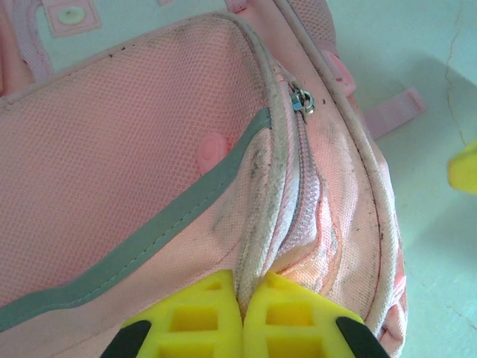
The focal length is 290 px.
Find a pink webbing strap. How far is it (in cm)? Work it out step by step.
Location: (406, 104)
Endpoints: (388, 100), (401, 124)
Size in the image = √((401 − 388)² + (124 − 100)²) = 27 px
Physical size ≈ 2.6 cm
Distance from the camera = focal length × physical size ÷ size in the image = 290 × 2.6 ÷ 27 = 27.9 cm
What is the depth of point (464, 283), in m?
0.24
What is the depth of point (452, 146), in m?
0.27
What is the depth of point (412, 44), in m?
0.30
